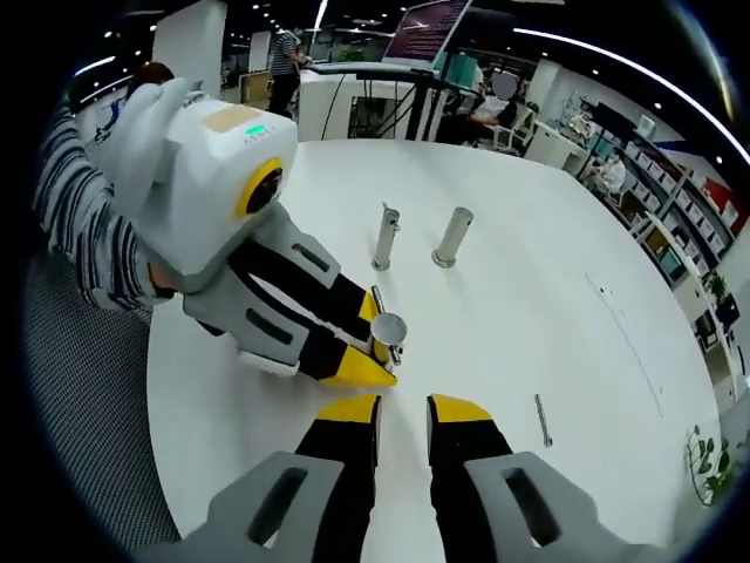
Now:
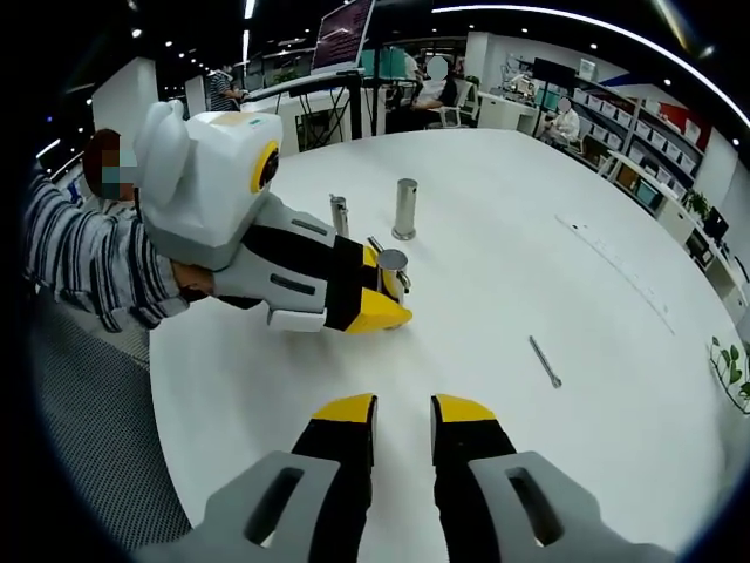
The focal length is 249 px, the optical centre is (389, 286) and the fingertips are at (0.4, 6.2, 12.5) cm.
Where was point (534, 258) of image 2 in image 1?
[559, 316]
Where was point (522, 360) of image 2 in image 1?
[523, 415]
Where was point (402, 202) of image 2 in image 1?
[452, 230]
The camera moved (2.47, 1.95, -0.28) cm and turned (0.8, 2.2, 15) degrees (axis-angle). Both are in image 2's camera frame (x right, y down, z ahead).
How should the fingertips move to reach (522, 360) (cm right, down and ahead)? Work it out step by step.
In image 1: (523, 415)
Lens distortion: too large to triangulate
Depth by eye: about 17.6 cm
Right of the camera: about 10.8 cm
Down from the camera: about 6.0 cm
Offset = (right, down, depth) - fingertips = (10.8, 6.0, 17.6) - (0.4, 6.2, 12.5) = (10.4, -0.2, 5.1) cm
Between the fingers? no
